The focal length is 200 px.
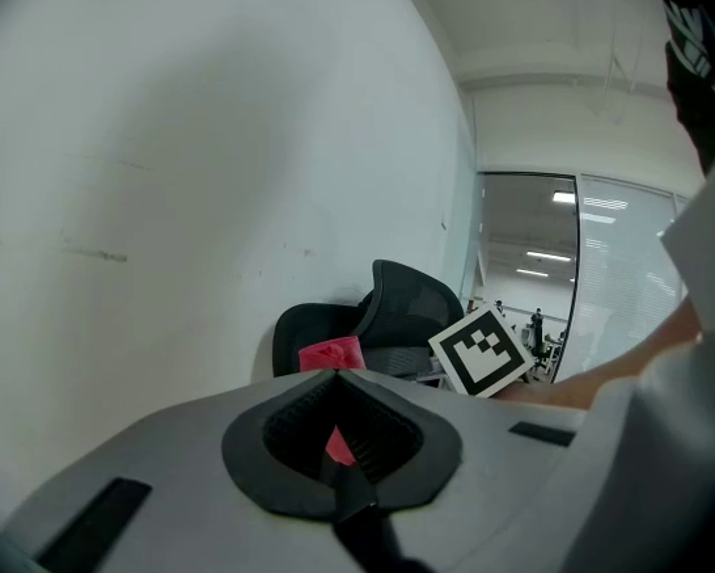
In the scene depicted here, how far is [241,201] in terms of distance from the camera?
0.224 m

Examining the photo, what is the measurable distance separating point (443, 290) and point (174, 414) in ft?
1.665

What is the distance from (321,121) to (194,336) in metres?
0.410

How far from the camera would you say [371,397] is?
0.082m

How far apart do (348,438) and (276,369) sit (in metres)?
0.201

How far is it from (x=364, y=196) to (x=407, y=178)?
24.5cm

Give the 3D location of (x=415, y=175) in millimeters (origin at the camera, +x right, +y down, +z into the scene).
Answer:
(207, -376, 611)

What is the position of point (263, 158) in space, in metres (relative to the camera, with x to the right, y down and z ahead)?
(-0.132, -0.186, 0.231)

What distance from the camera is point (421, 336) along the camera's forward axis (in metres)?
0.459

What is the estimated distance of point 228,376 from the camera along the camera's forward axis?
248mm

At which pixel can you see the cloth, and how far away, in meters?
[330, 355], 0.206 meters

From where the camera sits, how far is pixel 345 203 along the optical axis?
0.378 meters

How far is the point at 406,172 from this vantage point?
1.830ft

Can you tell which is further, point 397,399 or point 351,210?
point 351,210

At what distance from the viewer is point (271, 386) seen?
0.085 meters

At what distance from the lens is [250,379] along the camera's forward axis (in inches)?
10.86

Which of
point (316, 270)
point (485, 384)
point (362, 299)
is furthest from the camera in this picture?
point (362, 299)

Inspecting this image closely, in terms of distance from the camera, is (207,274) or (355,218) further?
(355,218)
